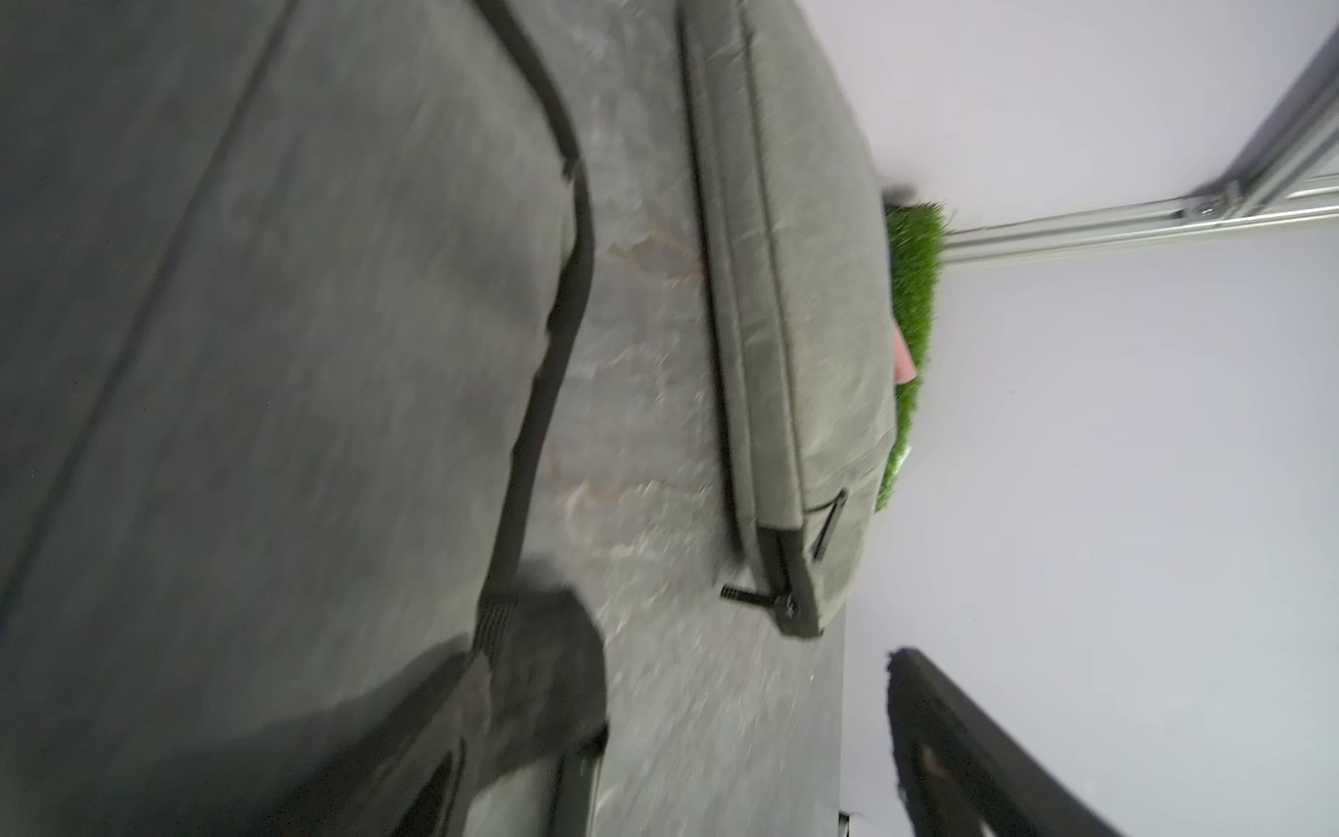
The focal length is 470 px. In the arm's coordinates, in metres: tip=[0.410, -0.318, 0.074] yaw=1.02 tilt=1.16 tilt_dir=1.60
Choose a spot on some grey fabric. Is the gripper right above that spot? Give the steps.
Grey fabric: at (244, 591)
Spot straight below the gripper: (528, 638)
Gap right in the image ≈ -0.057 m
Gap up in the image ≈ 0.025 m
Image right, in the arm's axes = (cos(yaw), sin(yaw)) = (cos(1.02), sin(1.02)) = (0.523, 0.852)
Image up, in the arm's axes = (-sin(yaw), cos(yaw)) = (-0.852, 0.523)
Move = gap right · image right + gap up · image up = -0.057 · (0.523, 0.852) + 0.025 · (-0.852, 0.523) = (-0.051, -0.035) m
Goal = tip + move = (0.410, -0.318) + (-0.051, -0.035) = (0.359, -0.353) m
Length of the move = √((-0.051)² + (-0.035)²) = 0.062 m
Lined up (within 0.02 m)? 0.062 ≥ 0.02, so no
